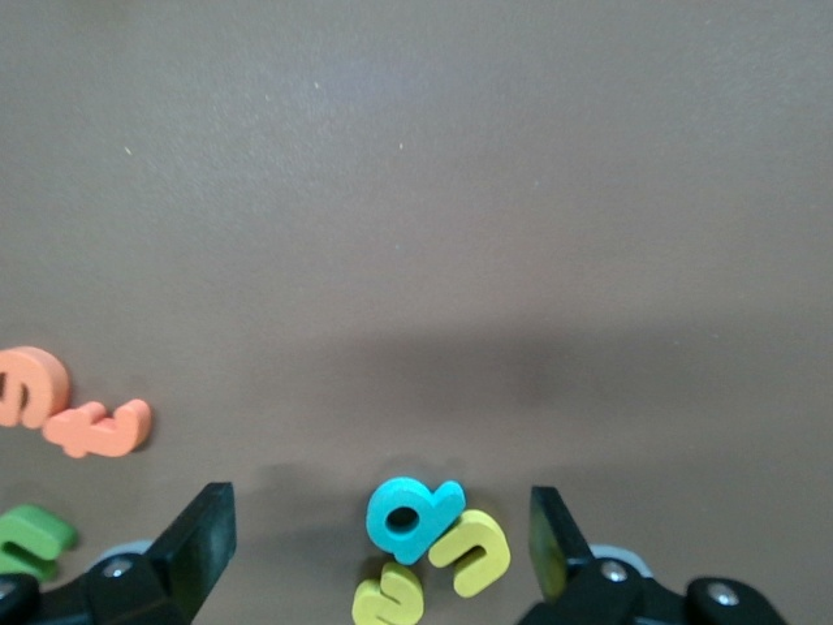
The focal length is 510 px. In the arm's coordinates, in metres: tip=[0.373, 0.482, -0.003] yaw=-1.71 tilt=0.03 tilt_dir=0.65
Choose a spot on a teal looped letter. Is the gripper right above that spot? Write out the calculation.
Teal looped letter: pixel (413, 517)
Where the gripper would land: (386, 497)
Error right in the image ≈ 0.008 m
Error up in the image ≈ -0.009 m
Image right, in the arm's axes = (cos(yaw), sin(yaw)) = (cos(-1.71), sin(-1.71)) = (-0.139, -0.990)
Image up, in the arm's axes = (-sin(yaw), cos(yaw)) = (0.990, -0.139)
Move = error right × image right + error up × image up = 0.008 × (-0.139, -0.990) + (-0.009) × (0.990, -0.139) = (-0.010, -0.007) m
Goal = tip + move = (0.373, 0.482) + (-0.010, -0.007) = (0.363, 0.475) m
Distance to move = √((-0.010)² + (-0.007)²) = 0.012 m
Lined up (within 0.02 m)? 0.012 < 0.02, so yes
